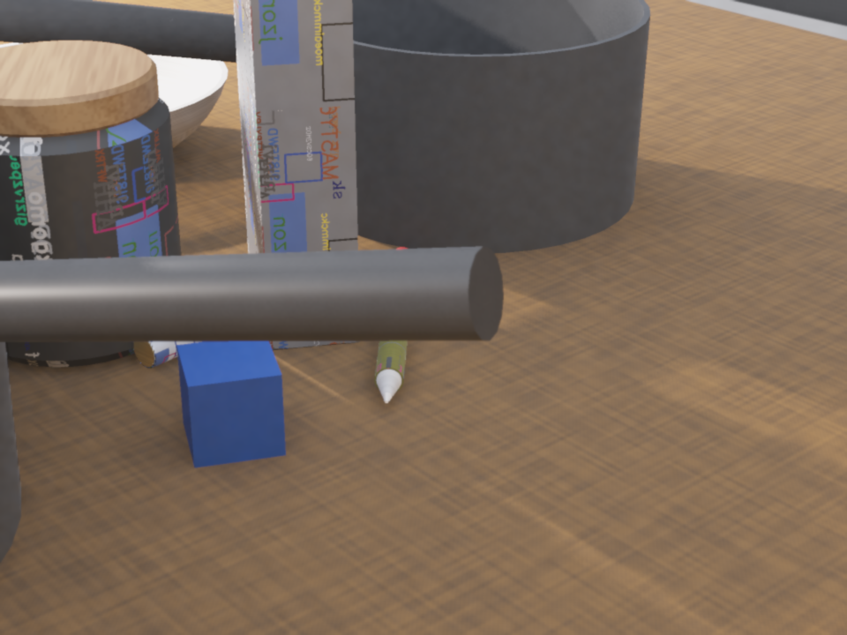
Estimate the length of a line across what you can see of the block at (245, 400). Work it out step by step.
Physical span ≈ 3.6 cm
Endpoints: (181, 406), (283, 397)
Span in pixels = √((283 − 181)² + (406 − 397)²) = 102 px
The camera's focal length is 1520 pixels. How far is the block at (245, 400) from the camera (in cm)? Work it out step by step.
Distance = focal length × physical span / span in pixels = 1520 × 3.6 / 102 = 53.6 cm
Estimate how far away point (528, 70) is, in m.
0.668
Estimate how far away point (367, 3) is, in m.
0.798
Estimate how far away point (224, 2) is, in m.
1.125
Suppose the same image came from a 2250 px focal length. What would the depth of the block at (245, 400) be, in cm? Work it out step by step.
Distance = focal length × physical span / span in pixels = 2250 × 3.6 / 102 = 79.4 cm
